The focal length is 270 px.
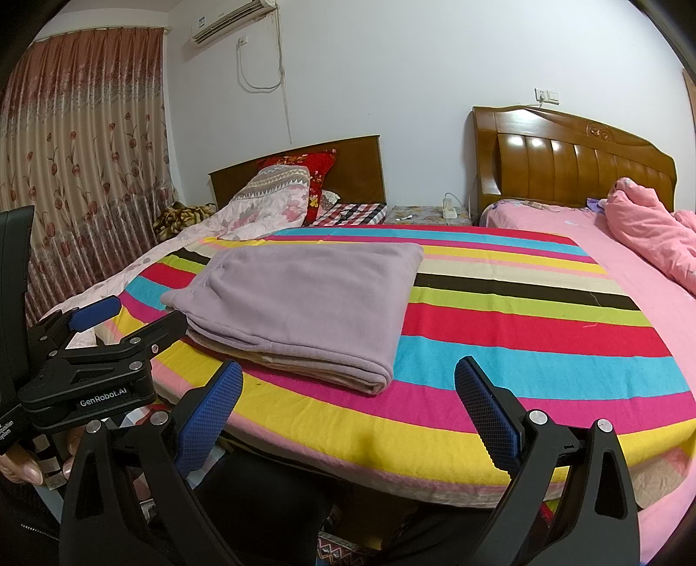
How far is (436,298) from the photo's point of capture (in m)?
0.35

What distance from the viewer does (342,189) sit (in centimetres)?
175.2

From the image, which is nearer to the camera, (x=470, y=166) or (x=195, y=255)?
(x=195, y=255)

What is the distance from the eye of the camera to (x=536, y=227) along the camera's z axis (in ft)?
2.77

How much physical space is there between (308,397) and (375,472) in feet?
0.30

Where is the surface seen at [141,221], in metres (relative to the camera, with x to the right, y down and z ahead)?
(-1.780, -0.574, 1.759)

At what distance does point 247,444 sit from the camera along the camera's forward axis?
21.7 centimetres

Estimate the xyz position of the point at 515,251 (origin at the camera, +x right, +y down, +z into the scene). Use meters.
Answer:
(0.327, -0.072, 0.452)

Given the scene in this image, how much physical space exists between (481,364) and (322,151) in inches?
69.36

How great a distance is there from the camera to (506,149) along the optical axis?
117.5 centimetres

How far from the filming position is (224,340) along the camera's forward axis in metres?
0.25

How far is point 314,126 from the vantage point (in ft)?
5.31

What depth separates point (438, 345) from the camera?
267 mm

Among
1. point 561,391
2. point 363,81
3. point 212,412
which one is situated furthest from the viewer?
point 363,81

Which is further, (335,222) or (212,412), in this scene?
(335,222)

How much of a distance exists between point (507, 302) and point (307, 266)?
0.27 meters

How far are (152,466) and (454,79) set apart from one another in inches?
73.98

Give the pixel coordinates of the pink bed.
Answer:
(653, 279)
